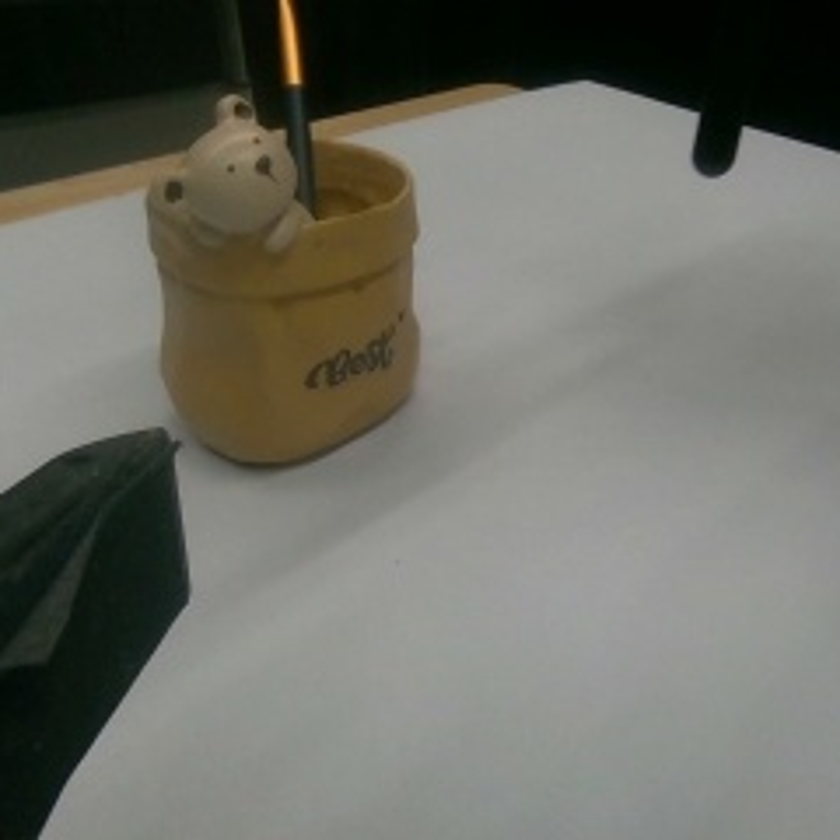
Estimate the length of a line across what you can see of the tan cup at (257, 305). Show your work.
True size ≈ 7.2 cm
Endpoints: (167, 313), (411, 292)
Size in pixels = √((411 − 167)² + (313 − 292)²) = 245 px
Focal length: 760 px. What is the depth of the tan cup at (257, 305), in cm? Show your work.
Depth = focal length × true size / size in pixels = 760 × 7.2 / 245 = 22.3 cm
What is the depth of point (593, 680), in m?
0.185
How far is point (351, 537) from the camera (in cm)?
21.8
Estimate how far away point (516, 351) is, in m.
0.301
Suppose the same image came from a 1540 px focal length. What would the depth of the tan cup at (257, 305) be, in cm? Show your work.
Depth = focal length × true size / size in pixels = 1540 × 7.2 / 245 = 45.3 cm
